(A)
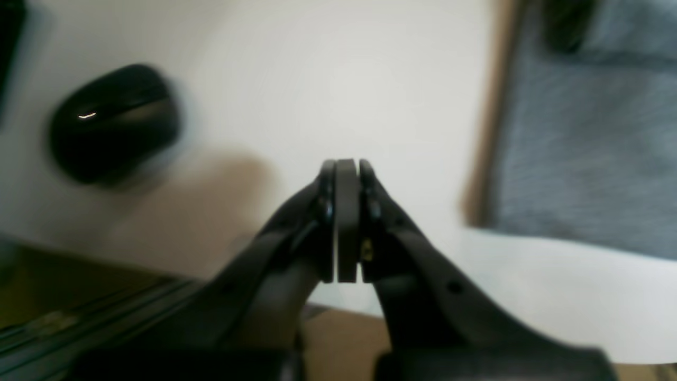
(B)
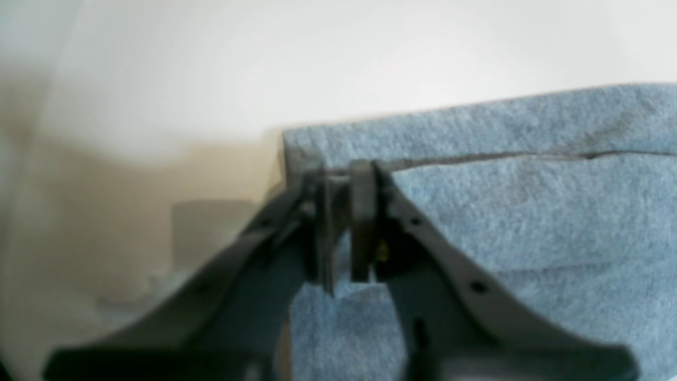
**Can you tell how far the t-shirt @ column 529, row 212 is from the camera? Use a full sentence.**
Measured from the camera, the t-shirt @ column 529, row 212 is 147 millimetres away.

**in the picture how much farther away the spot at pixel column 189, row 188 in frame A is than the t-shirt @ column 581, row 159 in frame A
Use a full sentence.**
Seen from the camera, the spot at pixel column 189, row 188 in frame A lies further off than the t-shirt @ column 581, row 159 in frame A by about 64 millimetres.

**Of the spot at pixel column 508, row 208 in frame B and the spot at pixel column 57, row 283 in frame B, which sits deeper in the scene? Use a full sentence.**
Of the pair the spot at pixel column 508, row 208 in frame B and the spot at pixel column 57, row 283 in frame B, the one farther out is the spot at pixel column 57, row 283 in frame B.

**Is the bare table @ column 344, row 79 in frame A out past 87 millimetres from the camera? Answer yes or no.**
yes

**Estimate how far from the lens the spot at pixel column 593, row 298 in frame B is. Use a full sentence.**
The distance from the camera to the spot at pixel column 593, row 298 in frame B comes out to 176 millimetres.

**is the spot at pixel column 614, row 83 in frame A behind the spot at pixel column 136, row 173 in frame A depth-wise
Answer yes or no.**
no

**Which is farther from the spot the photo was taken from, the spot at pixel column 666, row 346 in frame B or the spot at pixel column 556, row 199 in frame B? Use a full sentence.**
Of the spot at pixel column 666, row 346 in frame B and the spot at pixel column 556, row 199 in frame B, the one sitting further away is the spot at pixel column 666, row 346 in frame B.

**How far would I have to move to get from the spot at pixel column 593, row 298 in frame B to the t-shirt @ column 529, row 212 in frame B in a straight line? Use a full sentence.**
A straight line from the spot at pixel column 593, row 298 in frame B to the t-shirt @ column 529, row 212 in frame B would be 87 millimetres long.

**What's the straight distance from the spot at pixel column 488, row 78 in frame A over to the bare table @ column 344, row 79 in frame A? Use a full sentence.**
distance from the spot at pixel column 488, row 78 in frame A to the bare table @ column 344, row 79 in frame A is roughly 88 millimetres

